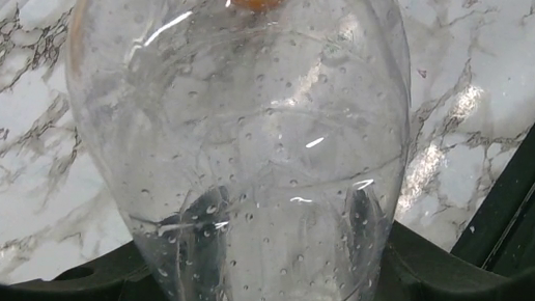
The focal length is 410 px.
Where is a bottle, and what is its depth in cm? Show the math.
Position in the image: (236, 67)
Endpoints: (84, 141), (406, 141)
Span in pixels = 406 - 84 = 322 px
True span ~ 27.4 cm
Distance from the camera = focal length * true span / span in pixels = 410 * 27.4 / 322 = 34.9 cm
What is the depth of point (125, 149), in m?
0.343
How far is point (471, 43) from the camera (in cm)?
37.5
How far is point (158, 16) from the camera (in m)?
0.353
